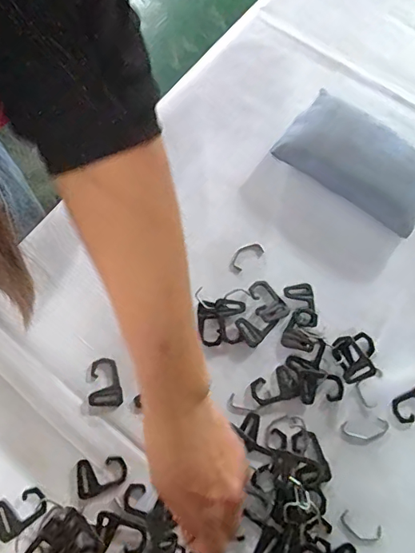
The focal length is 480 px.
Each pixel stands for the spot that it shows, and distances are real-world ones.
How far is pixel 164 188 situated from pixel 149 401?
0.474ft

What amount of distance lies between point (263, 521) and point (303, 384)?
11.9cm

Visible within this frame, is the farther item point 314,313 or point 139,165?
point 314,313

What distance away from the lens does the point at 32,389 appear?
17.06 inches

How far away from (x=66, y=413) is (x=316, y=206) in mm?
323

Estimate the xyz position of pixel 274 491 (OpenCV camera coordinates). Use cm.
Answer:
(5.6, 18.1, 42.5)

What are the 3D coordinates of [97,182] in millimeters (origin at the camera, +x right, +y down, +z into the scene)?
(-60, -51, 255)

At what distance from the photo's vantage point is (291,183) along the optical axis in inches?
20.41

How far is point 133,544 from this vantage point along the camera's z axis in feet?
1.32

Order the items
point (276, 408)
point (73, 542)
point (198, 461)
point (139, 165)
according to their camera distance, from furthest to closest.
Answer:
point (276, 408), point (73, 542), point (198, 461), point (139, 165)

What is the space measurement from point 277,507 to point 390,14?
23.56 inches

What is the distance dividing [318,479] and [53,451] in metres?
0.23

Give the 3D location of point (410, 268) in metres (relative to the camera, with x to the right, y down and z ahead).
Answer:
(0.208, -0.010, 0.507)

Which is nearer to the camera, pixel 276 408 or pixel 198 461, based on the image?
pixel 198 461

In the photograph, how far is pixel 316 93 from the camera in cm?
56.4

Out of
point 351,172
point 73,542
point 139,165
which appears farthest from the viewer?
point 351,172

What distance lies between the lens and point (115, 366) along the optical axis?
17.46 inches

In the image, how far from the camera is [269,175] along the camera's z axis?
20.30 inches

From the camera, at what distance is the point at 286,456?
435mm

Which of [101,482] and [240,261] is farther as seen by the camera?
[240,261]

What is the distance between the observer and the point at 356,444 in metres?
0.45

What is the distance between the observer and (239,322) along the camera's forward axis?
0.47m

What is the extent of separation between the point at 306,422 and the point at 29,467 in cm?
24.5
